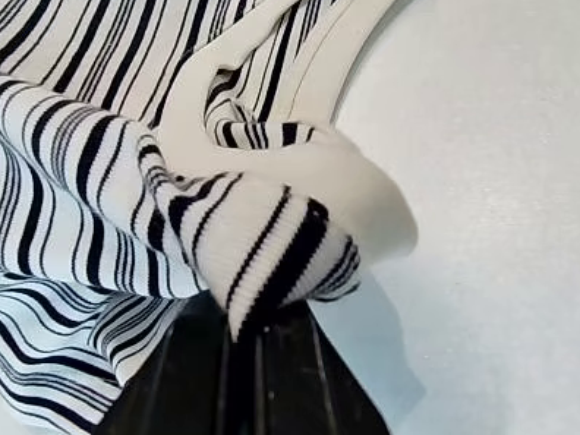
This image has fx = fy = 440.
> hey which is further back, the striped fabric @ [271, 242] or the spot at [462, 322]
spot at [462, 322]
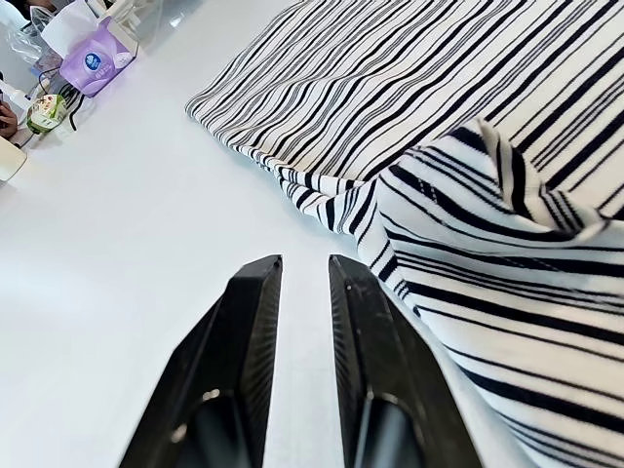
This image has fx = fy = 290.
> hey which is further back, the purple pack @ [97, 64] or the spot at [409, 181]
purple pack @ [97, 64]
